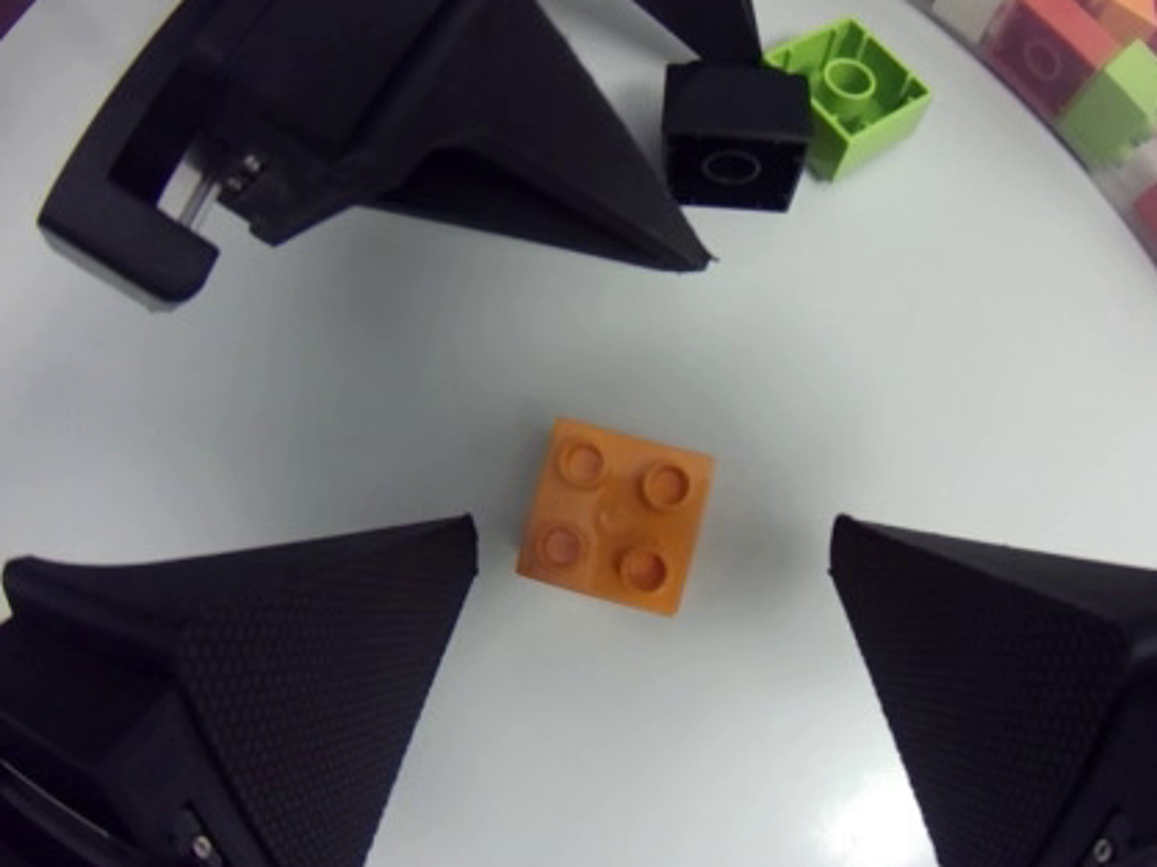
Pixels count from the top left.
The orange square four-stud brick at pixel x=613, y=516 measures 3.1 cm across.
